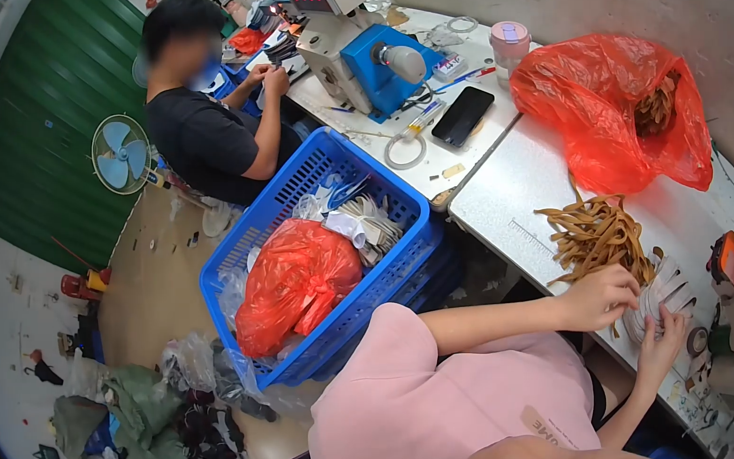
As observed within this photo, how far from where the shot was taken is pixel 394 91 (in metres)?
0.633

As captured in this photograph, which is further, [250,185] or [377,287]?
[250,185]

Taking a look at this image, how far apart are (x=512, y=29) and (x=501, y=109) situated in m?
0.183

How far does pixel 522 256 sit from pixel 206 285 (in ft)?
2.663

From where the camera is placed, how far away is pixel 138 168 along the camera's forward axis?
1.299m

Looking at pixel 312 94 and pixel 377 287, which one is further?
pixel 312 94

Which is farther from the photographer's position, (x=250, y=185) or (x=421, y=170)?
(x=250, y=185)

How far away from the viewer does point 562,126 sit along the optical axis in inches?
16.60

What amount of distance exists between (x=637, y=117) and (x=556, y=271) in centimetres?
35.3

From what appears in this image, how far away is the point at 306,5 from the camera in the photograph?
0.451 m

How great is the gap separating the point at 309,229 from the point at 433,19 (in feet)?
2.520

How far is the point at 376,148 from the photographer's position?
0.643m

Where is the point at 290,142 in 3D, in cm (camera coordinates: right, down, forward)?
(-26.2, -28.9, 92.8)

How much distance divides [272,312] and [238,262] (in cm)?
32.2

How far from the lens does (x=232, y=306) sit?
0.771 m

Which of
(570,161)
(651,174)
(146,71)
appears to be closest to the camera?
(651,174)

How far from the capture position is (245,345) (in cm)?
61.1

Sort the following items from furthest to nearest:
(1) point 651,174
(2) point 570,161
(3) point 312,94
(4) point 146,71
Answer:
(3) point 312,94, (4) point 146,71, (2) point 570,161, (1) point 651,174

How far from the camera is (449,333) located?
0.365m

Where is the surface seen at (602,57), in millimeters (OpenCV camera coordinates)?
(435, -309, 330)

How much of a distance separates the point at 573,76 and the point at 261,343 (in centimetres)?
85.5

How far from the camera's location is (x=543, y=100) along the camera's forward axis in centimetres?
40.5

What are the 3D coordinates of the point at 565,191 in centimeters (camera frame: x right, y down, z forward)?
(35.9, -6.3, 43.4)
